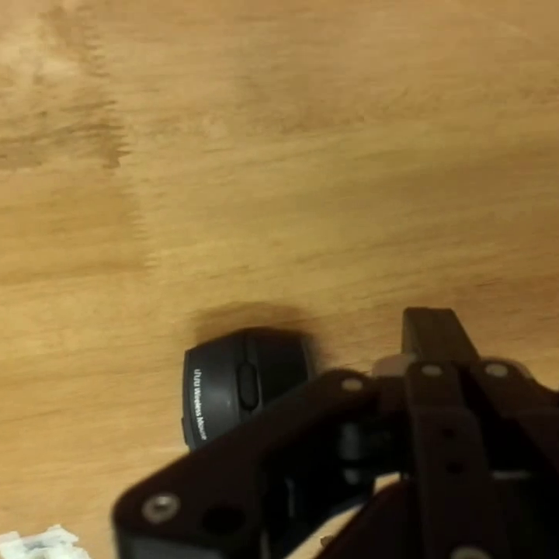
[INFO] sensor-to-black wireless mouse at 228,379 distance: 9 inches
